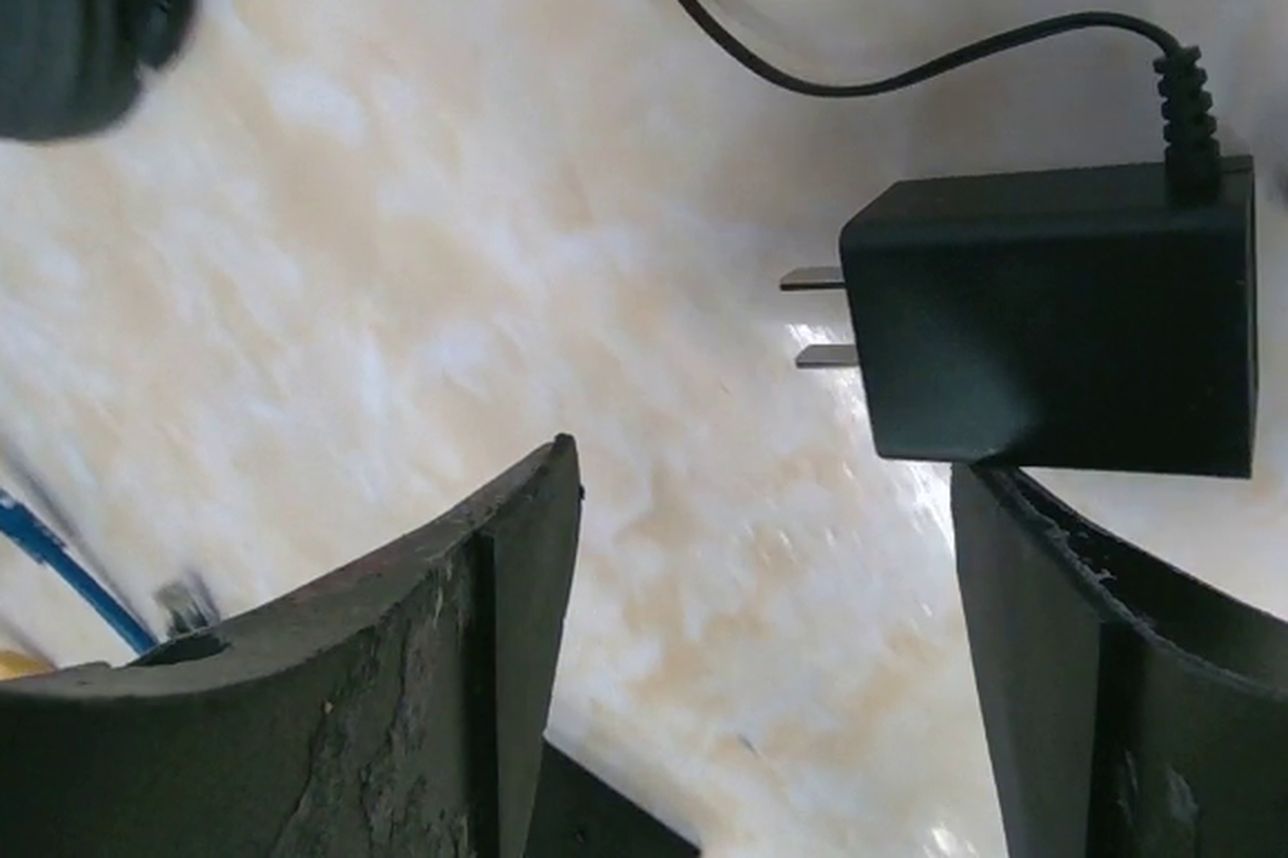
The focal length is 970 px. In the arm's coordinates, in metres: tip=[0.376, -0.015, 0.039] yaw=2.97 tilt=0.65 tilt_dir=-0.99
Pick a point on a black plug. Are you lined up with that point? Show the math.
Black plug: pixel (1048, 285)
Where the gripper would land, going straight down: (825, 404)
Gap right in the image ≈ 0.040 m
Gap up in the image ≈ 0.037 m
Image right, in the arm's axes = (cos(yaw), sin(yaw)) = (cos(2.97), sin(2.97)) = (-0.985, 0.171)
Image up, in the arm's axes = (-sin(yaw), cos(yaw)) = (-0.171, -0.985)
Move = gap right · image right + gap up · image up = 0.040 · (-0.985, 0.171) + 0.037 · (-0.171, -0.985) = (-0.046, -0.030) m
Target = tip + move = (0.376, -0.015) + (-0.046, -0.030) = (0.330, -0.045) m
Distance to move = √((-0.046)² + (-0.030)²) = 0.055 m
Lined up (within 0.02 m)? 0.055 ≥ 0.02, so no
